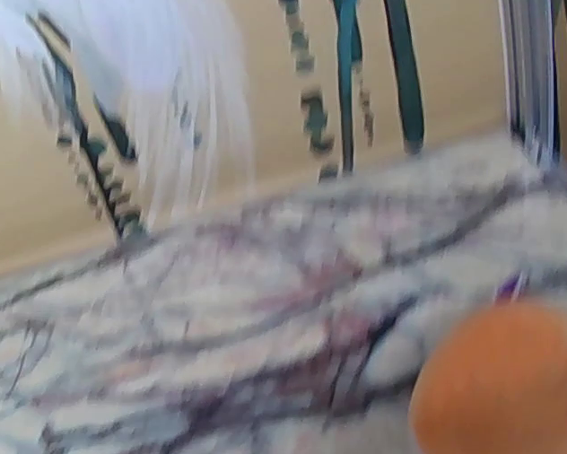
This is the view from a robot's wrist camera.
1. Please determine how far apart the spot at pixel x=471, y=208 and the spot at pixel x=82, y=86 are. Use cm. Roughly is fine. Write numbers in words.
thirty-three centimetres
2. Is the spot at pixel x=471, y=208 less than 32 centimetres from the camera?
no
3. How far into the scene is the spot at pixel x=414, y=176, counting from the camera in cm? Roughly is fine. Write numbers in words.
fifty-one centimetres
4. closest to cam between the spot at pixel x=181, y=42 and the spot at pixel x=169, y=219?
the spot at pixel x=181, y=42
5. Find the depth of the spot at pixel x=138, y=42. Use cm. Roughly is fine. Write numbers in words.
forty-six centimetres
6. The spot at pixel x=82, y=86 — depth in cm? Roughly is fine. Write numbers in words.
forty-seven centimetres
